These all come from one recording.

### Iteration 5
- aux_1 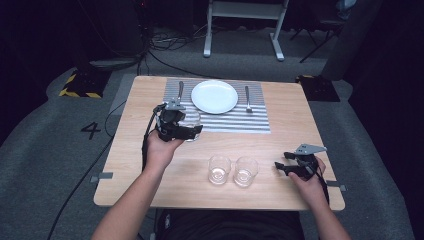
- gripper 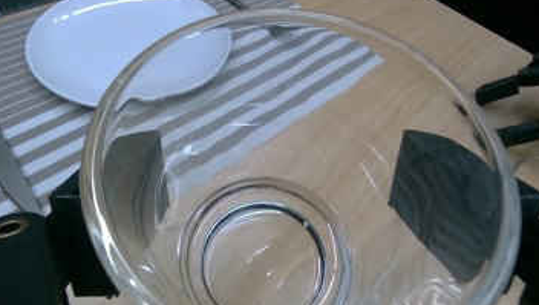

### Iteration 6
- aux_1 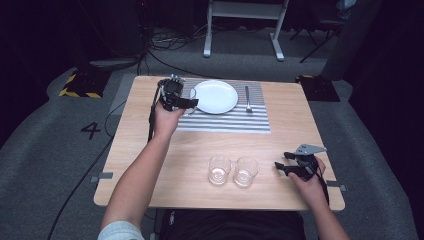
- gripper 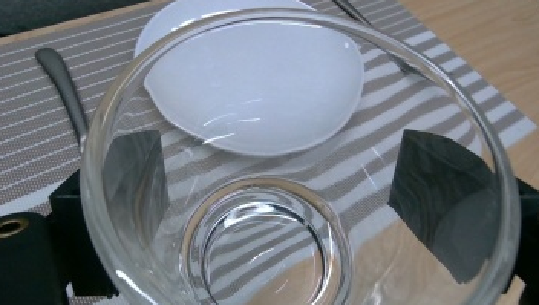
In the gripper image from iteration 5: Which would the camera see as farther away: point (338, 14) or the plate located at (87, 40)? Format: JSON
{"answer": "point (338, 14)"}
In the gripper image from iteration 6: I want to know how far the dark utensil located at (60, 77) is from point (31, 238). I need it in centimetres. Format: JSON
{"answer_cm": 26}
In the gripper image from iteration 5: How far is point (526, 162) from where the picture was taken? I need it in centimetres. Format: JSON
{"answer_cm": 34}
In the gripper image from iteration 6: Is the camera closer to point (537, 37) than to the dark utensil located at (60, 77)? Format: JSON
{"answer": false}
